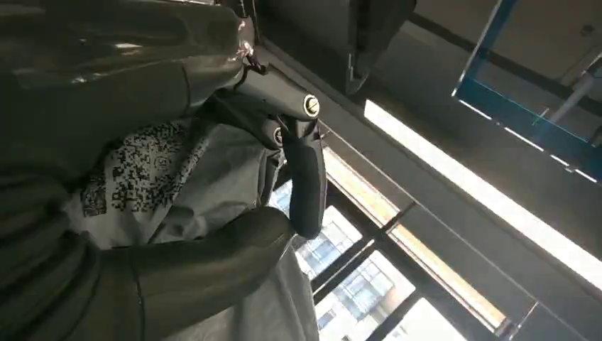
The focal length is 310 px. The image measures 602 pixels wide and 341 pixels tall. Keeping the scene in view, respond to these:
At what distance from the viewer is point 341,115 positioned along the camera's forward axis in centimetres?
226.4

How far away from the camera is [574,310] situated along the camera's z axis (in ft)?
4.877

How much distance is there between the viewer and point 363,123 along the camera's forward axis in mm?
2205

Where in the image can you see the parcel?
(149, 185)
